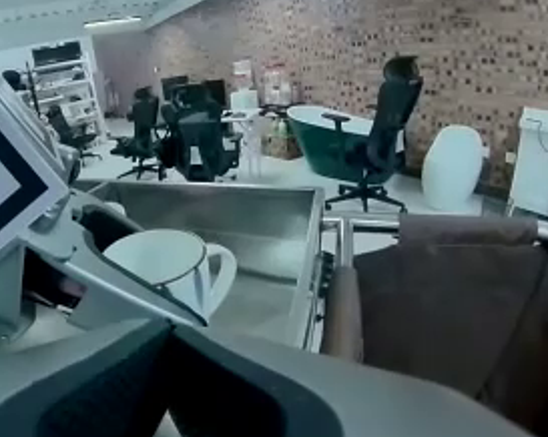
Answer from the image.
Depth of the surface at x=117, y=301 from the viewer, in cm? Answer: 13.4 centimetres from the camera.
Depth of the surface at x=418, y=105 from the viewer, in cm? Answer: 293.9 centimetres from the camera.
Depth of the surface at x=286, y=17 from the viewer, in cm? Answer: 341.0 centimetres from the camera.
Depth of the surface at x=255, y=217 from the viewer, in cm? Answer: 41.0 centimetres from the camera.
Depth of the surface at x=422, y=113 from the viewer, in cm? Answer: 294.9 centimetres from the camera.
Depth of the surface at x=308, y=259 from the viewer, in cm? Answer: 25.6 centimetres from the camera.
